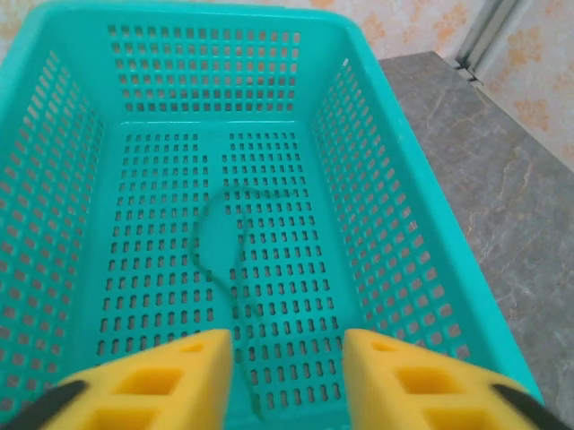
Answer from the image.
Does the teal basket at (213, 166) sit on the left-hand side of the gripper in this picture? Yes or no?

yes

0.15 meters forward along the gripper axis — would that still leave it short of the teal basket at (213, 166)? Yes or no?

yes

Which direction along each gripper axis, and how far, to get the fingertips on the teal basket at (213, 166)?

0.069 meters left, 0.030 meters down, 0.247 meters forward

